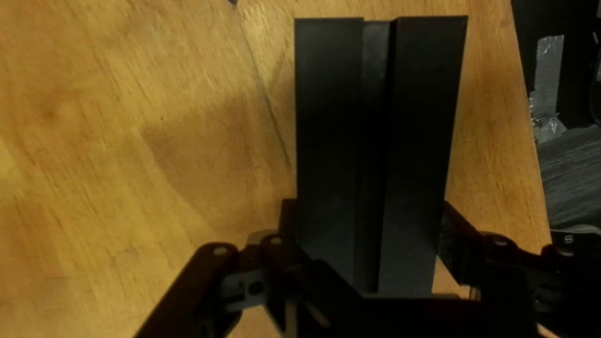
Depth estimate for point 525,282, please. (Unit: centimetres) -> 9.3
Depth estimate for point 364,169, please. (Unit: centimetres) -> 15.8
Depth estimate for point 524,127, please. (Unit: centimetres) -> 20.5
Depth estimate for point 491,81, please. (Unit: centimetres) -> 19.8
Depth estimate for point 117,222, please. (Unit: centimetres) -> 21.4
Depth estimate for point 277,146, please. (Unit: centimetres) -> 20.6
